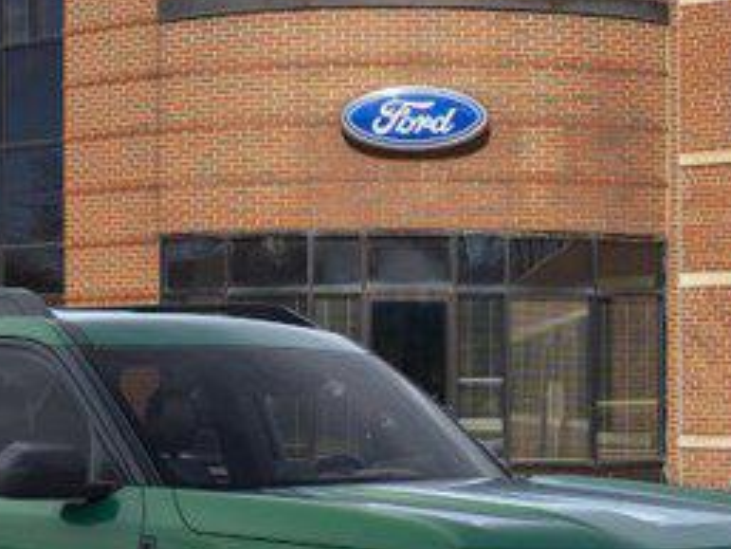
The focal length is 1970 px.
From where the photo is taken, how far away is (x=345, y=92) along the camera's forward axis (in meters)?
25.1

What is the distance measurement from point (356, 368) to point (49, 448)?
1.53m

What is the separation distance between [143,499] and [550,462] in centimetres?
1959

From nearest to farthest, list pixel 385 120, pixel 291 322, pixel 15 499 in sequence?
pixel 15 499 < pixel 291 322 < pixel 385 120

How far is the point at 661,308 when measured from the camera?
84.9 feet

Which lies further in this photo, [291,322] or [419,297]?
[419,297]

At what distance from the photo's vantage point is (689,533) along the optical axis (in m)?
5.44

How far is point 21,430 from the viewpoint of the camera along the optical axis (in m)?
6.37

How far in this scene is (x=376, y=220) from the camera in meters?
25.0

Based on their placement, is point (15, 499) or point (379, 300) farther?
point (379, 300)

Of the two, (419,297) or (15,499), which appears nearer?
(15,499)

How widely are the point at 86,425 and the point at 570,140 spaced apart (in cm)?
1963

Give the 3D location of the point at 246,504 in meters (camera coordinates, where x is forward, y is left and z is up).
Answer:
(5.60, 0.34, -0.66)

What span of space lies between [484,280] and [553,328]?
1.11m

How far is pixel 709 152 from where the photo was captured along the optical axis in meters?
25.7

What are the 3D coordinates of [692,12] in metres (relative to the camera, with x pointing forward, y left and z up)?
(25.97, -4.15, 3.32)

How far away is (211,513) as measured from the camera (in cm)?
564

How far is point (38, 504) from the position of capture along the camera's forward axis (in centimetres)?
603

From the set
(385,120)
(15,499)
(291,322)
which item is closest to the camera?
(15,499)

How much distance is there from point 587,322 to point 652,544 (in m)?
20.3

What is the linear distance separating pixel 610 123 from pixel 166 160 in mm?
5725

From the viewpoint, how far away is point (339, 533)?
5.36 m

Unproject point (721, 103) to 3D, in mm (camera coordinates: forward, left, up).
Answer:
(25634, -4469, 2136)
